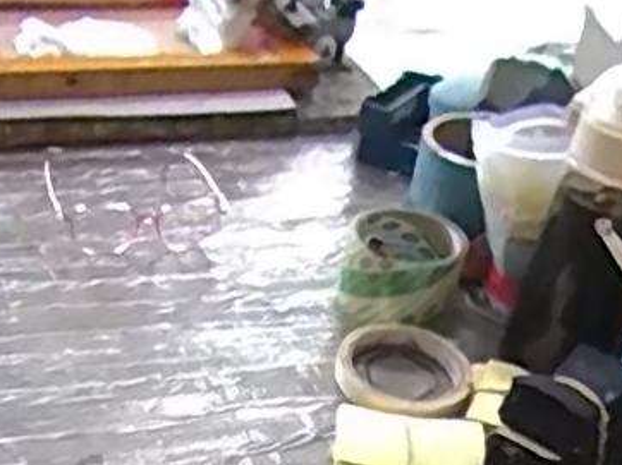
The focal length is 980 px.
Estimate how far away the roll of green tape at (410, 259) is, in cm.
75.7
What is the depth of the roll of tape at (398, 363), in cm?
68.8
